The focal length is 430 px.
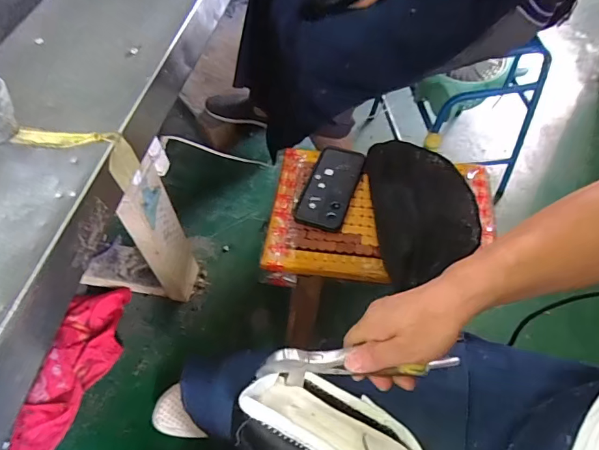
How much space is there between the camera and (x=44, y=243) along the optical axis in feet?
1.219

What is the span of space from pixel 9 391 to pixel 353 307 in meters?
0.785

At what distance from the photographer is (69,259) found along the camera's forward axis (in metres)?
0.390

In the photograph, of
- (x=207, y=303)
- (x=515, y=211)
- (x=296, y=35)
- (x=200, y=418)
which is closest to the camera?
(x=200, y=418)

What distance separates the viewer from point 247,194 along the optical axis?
1.316 metres

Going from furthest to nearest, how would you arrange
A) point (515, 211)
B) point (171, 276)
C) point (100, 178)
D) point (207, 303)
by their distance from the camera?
point (515, 211), point (207, 303), point (171, 276), point (100, 178)

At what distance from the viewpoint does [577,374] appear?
43.1cm

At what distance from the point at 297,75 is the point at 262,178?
464mm

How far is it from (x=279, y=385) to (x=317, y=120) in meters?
0.675

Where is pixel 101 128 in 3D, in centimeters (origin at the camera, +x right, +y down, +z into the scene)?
(-21.3, -10.4, 45.7)

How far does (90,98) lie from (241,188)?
0.837 metres

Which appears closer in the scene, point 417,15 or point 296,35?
point 417,15

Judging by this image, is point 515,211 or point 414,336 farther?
point 515,211

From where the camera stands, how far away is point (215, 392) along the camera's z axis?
0.509 m

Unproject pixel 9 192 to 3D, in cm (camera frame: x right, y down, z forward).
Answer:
(-27.7, -3.1, 40.6)

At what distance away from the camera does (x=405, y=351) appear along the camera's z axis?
366 millimetres

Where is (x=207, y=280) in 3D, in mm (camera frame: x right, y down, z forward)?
(-249, 150, 1152)

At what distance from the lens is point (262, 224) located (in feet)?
4.151

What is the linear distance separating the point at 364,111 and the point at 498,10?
0.650 m

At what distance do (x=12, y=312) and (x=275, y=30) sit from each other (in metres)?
0.733

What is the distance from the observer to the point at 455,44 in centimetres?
82.0

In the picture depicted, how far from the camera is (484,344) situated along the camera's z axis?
0.517 m

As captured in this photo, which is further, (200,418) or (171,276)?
(171,276)
